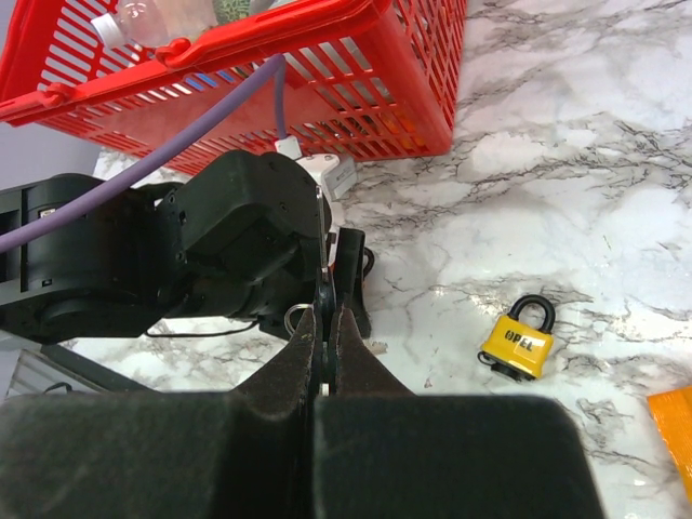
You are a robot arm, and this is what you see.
Tip to tip, the yellow padlock measures about 0.070 meters.
The black shackle has a depth from the camera of 0.345 meters.
The yellow padlock is at a depth of 0.329 meters.
